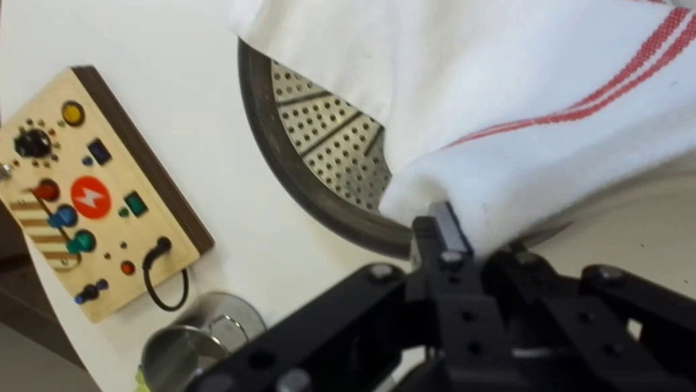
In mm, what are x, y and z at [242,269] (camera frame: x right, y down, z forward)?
(-100, 70, 474)

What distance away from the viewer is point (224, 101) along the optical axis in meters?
0.435

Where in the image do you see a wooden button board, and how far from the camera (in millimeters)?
[97, 203], 465 millimeters

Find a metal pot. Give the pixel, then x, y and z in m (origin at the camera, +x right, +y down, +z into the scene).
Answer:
(180, 358), at (-0.146, 0.141, 0.438)

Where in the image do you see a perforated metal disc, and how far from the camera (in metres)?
[332,136], 0.356 metres

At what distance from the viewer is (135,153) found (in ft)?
1.468

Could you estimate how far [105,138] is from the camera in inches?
17.53

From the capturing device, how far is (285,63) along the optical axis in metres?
0.351

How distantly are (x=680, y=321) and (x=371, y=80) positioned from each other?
0.260m

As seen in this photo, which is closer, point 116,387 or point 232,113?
point 232,113

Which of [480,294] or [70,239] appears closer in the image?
[480,294]

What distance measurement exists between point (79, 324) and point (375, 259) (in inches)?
13.59

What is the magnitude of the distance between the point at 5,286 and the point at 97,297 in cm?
166.8

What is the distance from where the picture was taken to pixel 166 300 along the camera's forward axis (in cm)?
49.9

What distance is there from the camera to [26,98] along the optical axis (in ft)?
1.607

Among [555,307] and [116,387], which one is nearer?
[555,307]

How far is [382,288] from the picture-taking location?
0.380 ft

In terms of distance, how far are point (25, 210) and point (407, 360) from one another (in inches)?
15.47

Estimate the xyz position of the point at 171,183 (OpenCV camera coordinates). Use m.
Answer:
(-0.163, -0.011, 0.463)

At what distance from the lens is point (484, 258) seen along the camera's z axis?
0.142m
